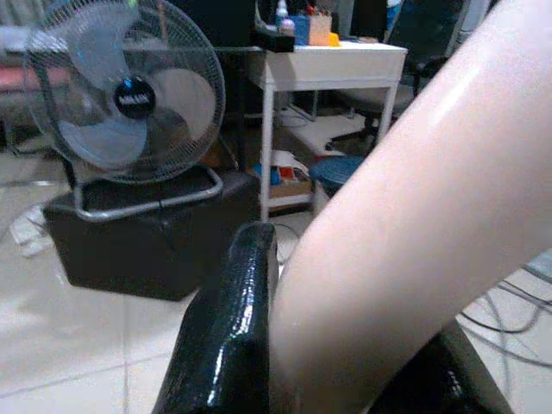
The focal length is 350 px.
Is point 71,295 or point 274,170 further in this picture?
point 274,170

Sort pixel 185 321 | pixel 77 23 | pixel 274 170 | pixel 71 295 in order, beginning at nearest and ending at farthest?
pixel 185 321
pixel 77 23
pixel 71 295
pixel 274 170

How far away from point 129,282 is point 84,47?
59.1cm

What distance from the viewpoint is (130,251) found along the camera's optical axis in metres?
0.897

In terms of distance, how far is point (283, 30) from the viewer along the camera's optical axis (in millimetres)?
1017

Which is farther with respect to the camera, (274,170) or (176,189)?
(274,170)

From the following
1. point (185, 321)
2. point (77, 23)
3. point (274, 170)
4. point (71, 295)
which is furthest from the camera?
point (274, 170)

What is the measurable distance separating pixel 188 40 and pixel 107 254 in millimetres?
575

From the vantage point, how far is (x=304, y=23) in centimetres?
104.8

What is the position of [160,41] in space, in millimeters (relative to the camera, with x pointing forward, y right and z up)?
(772, -251, 355)

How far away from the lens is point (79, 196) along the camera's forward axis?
0.893m

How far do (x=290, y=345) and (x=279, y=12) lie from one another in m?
1.145

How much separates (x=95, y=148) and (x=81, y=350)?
492mm

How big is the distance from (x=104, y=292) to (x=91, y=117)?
0.502 m

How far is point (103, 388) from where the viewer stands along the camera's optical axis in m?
0.785

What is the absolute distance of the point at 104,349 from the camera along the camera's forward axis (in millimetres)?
854

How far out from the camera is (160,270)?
91.5cm

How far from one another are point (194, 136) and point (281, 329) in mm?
864

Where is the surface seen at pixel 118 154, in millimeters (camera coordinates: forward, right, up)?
(824, -367, 111)

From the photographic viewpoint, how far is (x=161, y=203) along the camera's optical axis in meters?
0.881

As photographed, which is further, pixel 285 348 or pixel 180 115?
pixel 180 115

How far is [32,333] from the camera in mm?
879

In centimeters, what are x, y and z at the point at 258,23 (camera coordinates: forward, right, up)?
(102.5, -4.6, 52.4)
